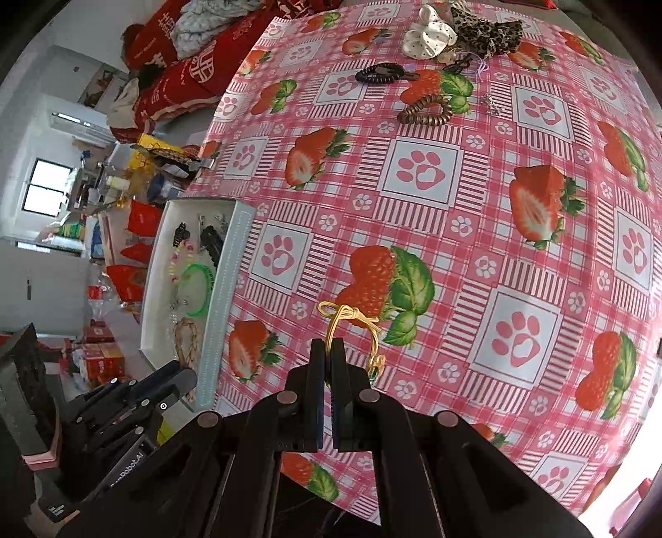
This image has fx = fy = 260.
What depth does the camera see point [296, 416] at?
7.6 cm.

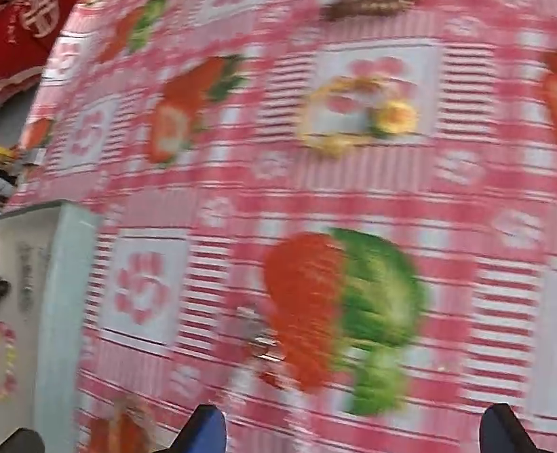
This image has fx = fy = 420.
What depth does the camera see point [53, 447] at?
22.4 cm.

